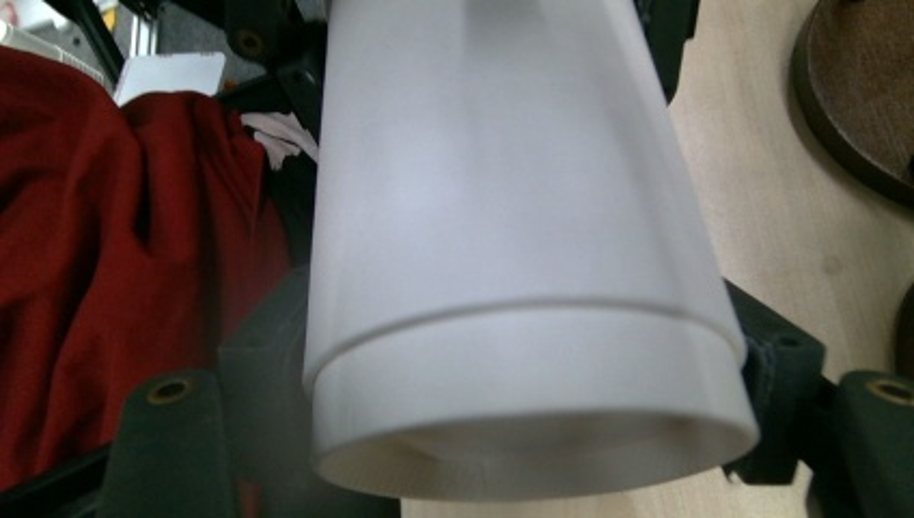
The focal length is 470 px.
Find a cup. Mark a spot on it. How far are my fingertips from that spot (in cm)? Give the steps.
Where the fingertips would meet: at (493, 285), depth ≈ 11.2 cm
Cup: at (518, 249), depth ≈ 5.5 cm
Forward = object depth - fingertip depth = 5.5 - 11.2 = -5.7 cm
Right of the fingertips ≈ -0.1 cm
Down from the fingertips ≈ -0.8 cm
Total distance = √(forward² + right² + down²) = √((-5.7)² + (-0.1)² + (-0.8)²) = 5.8 cm
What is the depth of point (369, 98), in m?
0.070
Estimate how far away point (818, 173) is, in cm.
15.6
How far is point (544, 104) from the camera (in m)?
0.063
